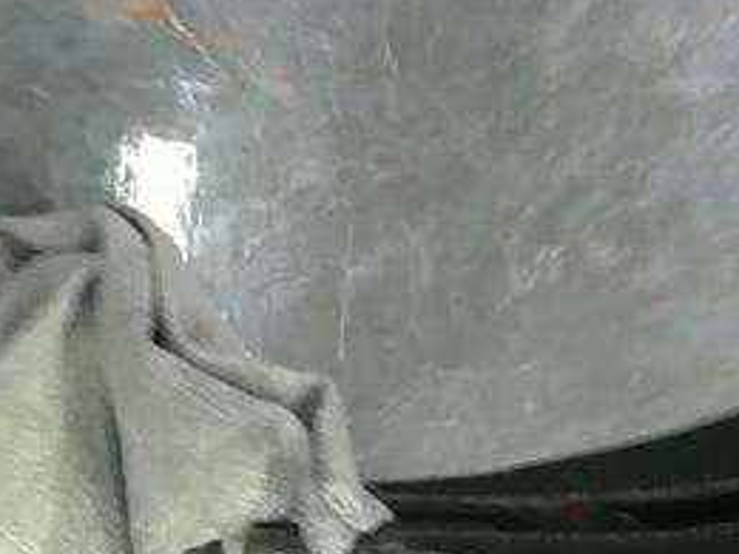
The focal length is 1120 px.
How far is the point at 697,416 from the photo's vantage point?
40.5cm

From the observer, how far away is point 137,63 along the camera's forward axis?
0.716ft

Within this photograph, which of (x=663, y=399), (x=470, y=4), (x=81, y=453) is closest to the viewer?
(x=81, y=453)

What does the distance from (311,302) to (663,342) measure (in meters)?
0.162

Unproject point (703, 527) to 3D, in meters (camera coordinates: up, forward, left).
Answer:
(-0.036, 0.158, -0.048)

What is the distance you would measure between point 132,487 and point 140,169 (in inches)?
2.61

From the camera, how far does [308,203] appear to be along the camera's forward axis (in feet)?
0.836

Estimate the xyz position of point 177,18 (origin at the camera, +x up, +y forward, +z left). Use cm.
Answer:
(5.0, 22.3, 3.8)

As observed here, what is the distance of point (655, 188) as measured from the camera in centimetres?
35.7

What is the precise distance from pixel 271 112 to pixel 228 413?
0.287 feet

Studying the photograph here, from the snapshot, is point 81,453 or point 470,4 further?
point 470,4

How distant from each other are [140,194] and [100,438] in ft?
0.179

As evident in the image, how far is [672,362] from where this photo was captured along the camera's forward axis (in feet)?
1.260

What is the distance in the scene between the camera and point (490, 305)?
0.307 m

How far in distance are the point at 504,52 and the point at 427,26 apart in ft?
0.098

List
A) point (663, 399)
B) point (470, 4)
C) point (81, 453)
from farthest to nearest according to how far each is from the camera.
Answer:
point (663, 399), point (470, 4), point (81, 453)

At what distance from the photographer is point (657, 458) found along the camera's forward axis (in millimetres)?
174

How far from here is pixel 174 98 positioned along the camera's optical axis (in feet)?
0.739

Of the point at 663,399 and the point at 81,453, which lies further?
the point at 663,399

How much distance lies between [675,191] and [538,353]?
0.078 m

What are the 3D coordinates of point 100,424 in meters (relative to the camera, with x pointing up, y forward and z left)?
(-0.026, 0.190, 0.047)

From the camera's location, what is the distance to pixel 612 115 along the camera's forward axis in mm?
334
